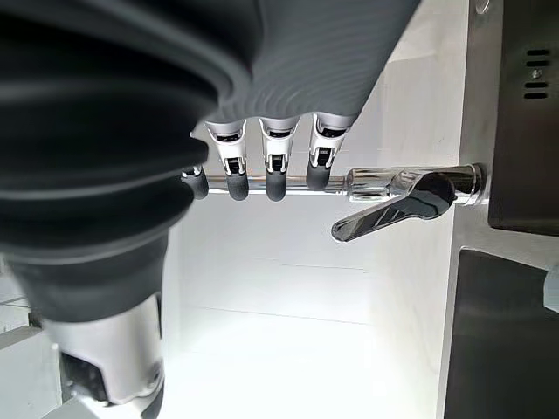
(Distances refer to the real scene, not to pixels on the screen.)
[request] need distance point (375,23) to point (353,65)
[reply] 12 millimeters
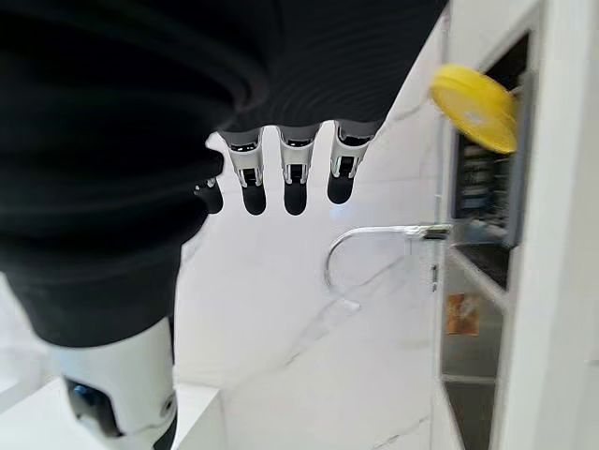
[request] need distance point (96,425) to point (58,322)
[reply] 27 millimeters
